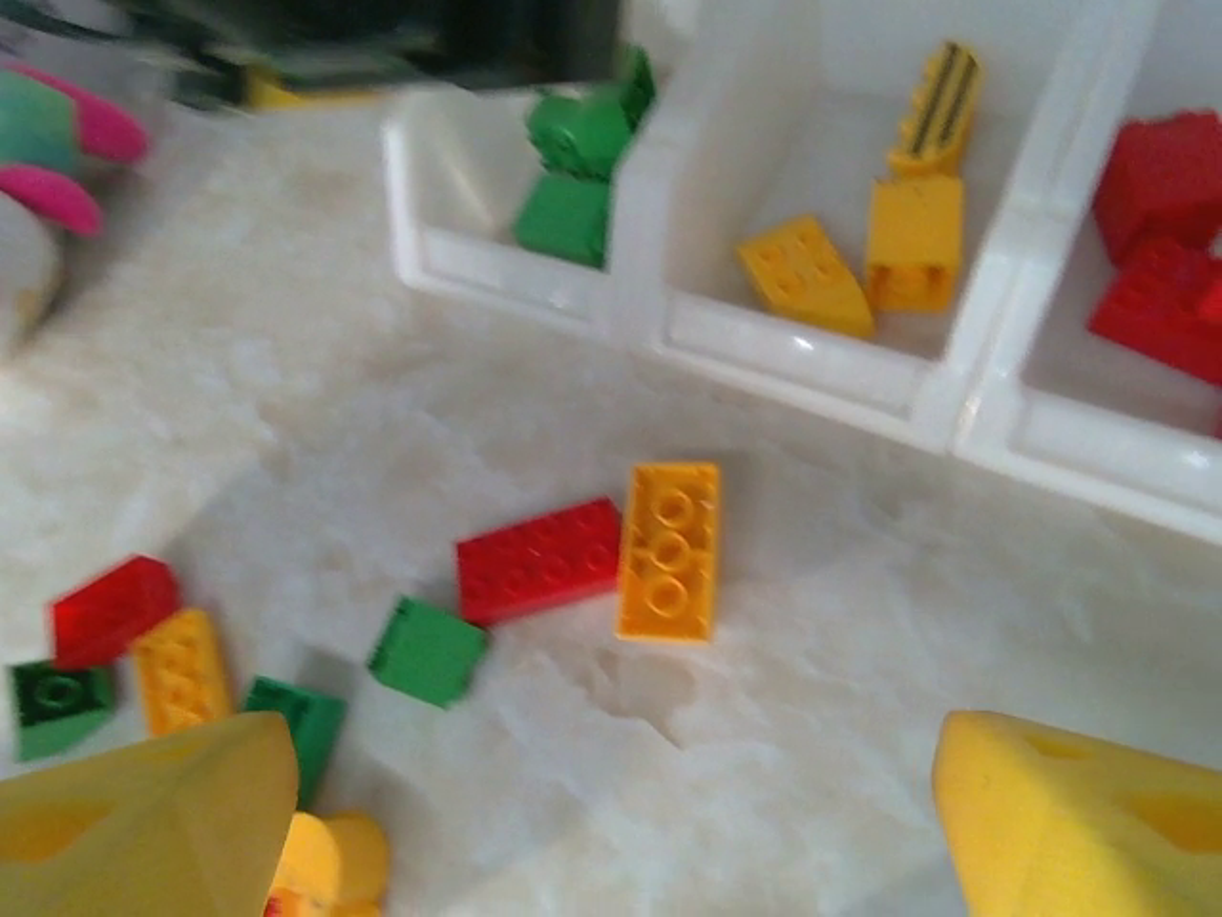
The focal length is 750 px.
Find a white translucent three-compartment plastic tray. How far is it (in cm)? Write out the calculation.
Location: (783, 104)
Opposite edges: (398, 271), (1108, 271)
Apparent span = 1108 - 398 = 710 px
True span ≈ 28.7 cm
Depth = focal length * true span / apparent span = 750 * 28.7 / 710 = 30.3 cm
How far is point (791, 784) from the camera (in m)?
0.24
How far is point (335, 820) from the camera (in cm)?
25.8
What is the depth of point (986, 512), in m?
0.26
